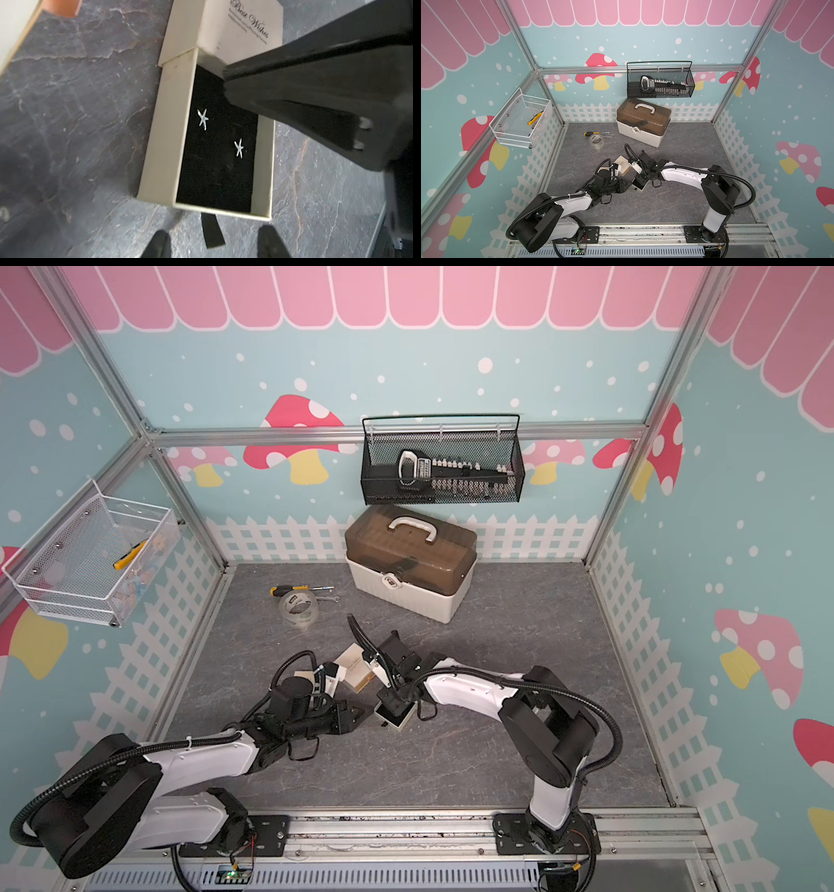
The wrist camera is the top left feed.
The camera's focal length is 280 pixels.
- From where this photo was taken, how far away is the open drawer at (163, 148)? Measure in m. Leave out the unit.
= 0.138
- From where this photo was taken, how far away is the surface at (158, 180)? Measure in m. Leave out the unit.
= 0.135
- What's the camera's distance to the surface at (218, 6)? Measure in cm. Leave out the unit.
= 15.1
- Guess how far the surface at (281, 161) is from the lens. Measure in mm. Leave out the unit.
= 241
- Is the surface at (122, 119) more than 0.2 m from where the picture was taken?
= No
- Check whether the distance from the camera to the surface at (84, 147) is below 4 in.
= No
